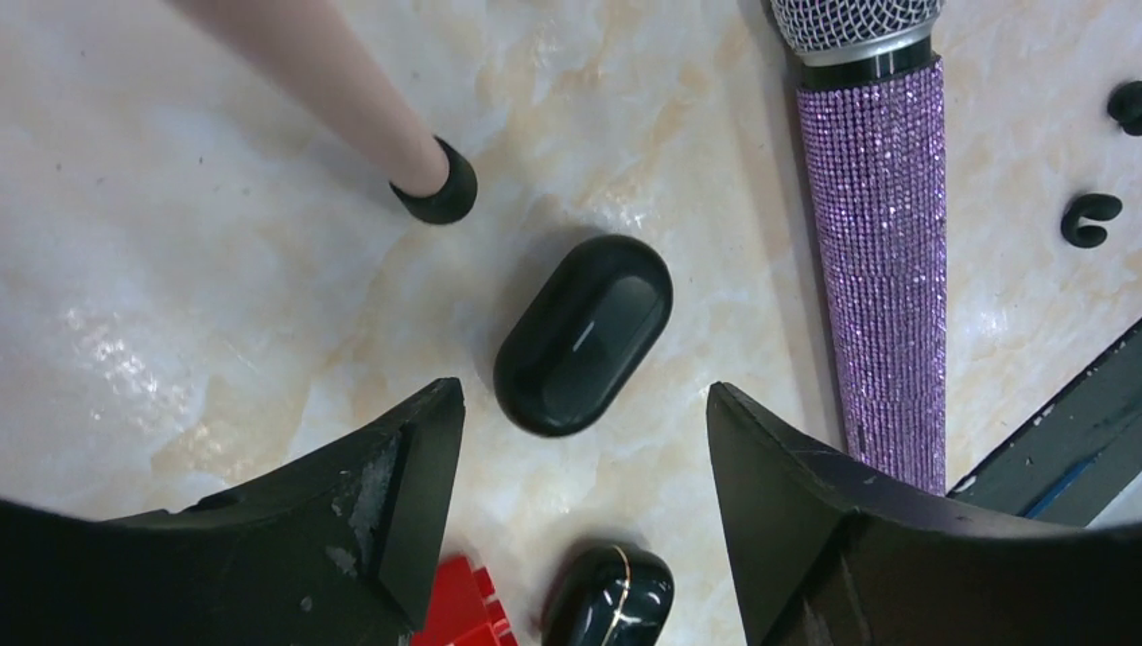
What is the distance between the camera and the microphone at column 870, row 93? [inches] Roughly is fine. It's 6in away.
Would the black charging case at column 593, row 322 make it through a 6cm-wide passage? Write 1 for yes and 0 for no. 1
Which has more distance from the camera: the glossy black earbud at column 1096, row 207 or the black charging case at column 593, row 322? The glossy black earbud sits farther back.
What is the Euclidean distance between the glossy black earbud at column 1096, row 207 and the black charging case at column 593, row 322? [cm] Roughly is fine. Around 27cm.
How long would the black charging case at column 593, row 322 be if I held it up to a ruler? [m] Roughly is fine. Roughly 0.07m.
